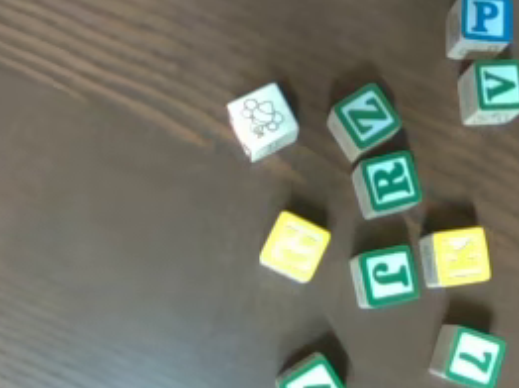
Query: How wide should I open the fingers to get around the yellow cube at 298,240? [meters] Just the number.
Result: 0.030
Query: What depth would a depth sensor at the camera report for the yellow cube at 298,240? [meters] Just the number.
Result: 0.351
